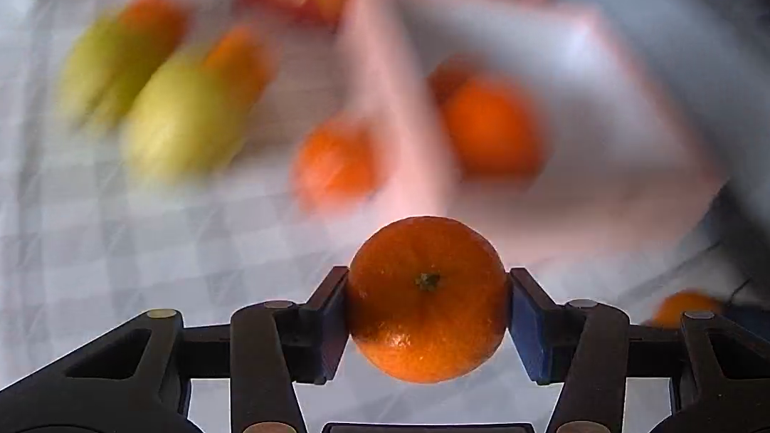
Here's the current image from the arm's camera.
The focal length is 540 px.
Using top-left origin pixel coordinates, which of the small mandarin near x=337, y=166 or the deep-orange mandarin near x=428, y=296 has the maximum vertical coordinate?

The deep-orange mandarin.

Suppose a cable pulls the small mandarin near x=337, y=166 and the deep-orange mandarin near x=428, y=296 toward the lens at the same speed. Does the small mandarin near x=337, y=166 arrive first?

No.

